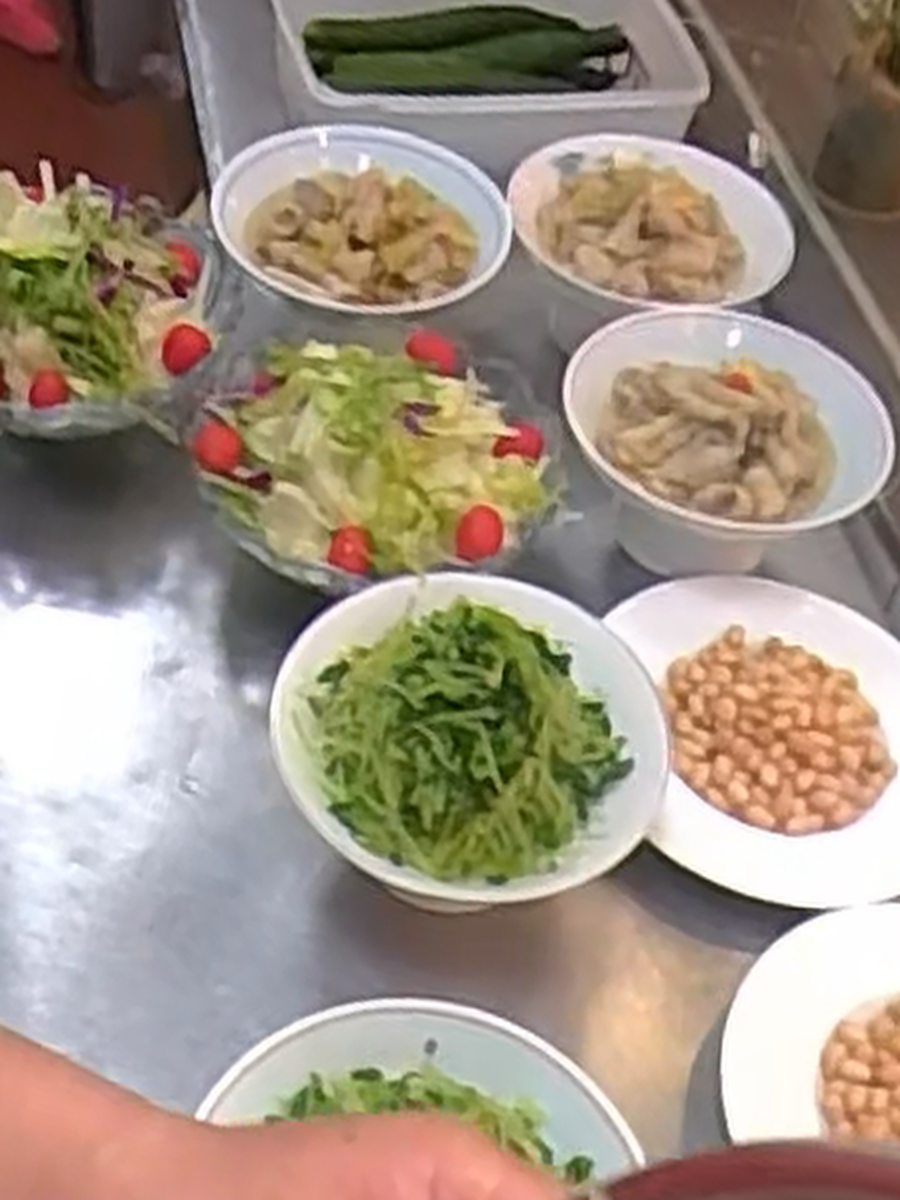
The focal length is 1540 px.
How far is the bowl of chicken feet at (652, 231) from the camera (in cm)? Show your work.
Edge pixels: (514, 220), (792, 222)
True size ≈ 19.5 cm
Apparent size = √((792 − 514)² + (222 − 220)²) = 278 px
Depth = focal length × true size ÷ apparent size = 1540 × 19.5 ÷ 278 = 108.0 cm
